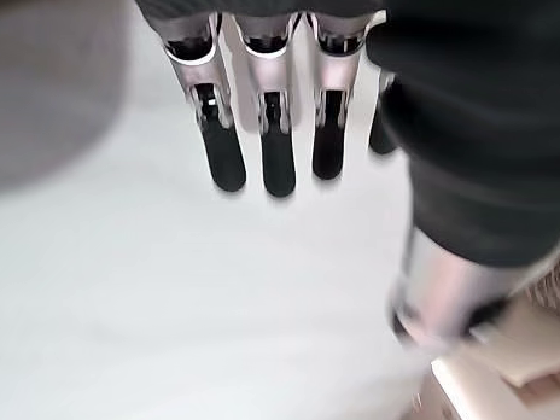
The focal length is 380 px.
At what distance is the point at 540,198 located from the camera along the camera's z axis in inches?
2.73

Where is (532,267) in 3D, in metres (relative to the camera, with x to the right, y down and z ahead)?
(0.071, 0.016, 0.108)

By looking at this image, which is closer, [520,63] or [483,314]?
[520,63]

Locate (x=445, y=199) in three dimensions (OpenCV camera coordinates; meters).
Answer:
(0.036, -0.002, 0.083)

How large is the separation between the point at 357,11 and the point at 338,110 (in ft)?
0.24

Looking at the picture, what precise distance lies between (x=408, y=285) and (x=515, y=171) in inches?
3.27

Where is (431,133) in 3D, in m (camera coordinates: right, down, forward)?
(0.028, -0.014, 0.070)

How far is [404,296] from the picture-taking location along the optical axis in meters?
0.15

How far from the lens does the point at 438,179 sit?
0.252ft

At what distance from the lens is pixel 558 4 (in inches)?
1.85

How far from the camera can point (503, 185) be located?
6.8 centimetres

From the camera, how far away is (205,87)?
0.442ft

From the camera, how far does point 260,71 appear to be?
0.466ft

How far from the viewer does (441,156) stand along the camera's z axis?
0.233 feet

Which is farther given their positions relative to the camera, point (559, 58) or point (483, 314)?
point (483, 314)

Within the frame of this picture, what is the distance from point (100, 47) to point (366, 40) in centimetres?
16.0

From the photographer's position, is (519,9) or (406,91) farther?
(406,91)

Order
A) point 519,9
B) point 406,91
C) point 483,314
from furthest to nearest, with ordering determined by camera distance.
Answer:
point 483,314, point 406,91, point 519,9

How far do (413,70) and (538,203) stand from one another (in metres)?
0.04

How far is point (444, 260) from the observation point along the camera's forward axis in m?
0.11

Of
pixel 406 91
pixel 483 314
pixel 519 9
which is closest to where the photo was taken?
pixel 519 9

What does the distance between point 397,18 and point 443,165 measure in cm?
2.7

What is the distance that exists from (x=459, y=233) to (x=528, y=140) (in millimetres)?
34
